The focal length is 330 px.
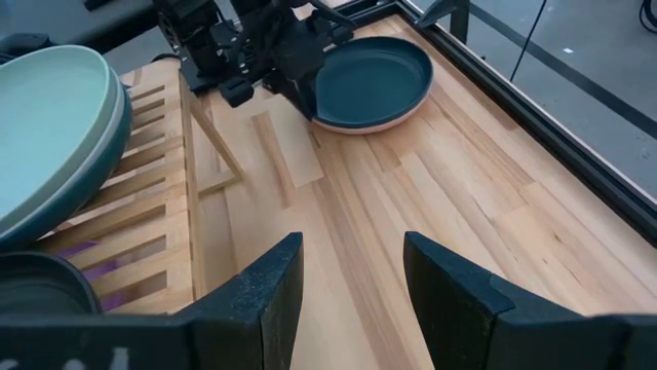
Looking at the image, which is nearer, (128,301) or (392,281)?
(128,301)

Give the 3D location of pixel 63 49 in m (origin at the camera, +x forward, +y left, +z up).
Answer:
(0.292, 0.233, 0.120)

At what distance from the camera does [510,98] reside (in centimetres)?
43.7

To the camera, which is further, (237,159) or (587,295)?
(237,159)

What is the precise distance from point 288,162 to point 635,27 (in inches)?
87.10

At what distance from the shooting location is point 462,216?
0.365 metres

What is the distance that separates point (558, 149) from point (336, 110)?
283 millimetres

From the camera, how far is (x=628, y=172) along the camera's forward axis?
1259mm

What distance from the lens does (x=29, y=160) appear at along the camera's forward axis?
254mm

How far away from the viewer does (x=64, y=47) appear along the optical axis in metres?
0.290

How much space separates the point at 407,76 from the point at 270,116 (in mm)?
221

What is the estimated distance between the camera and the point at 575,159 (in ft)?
1.196

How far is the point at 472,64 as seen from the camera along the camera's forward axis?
1.618 ft

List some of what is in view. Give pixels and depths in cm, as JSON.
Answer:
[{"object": "salmon pink plate", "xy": [354, 127], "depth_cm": 44.1}, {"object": "dark teal plate", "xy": [372, 80], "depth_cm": 50.9}]

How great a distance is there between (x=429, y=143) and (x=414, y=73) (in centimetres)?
12.1

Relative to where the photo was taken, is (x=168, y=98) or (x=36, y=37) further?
(x=36, y=37)

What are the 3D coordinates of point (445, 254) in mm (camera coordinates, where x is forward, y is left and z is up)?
(87, -31, -18)

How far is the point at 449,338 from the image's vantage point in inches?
3.03
